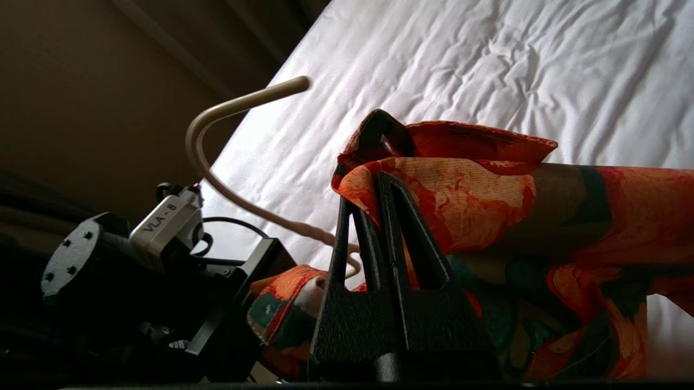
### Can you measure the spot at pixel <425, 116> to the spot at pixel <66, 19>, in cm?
approximately 113.7 cm

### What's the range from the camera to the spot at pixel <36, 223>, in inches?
approximately 45.5 in

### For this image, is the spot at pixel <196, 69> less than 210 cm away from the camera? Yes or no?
yes

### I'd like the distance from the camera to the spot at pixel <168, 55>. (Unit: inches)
approximately 51.1 in

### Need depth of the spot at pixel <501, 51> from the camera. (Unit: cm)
approximately 61.9 cm

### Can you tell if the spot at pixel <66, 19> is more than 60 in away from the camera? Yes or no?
no

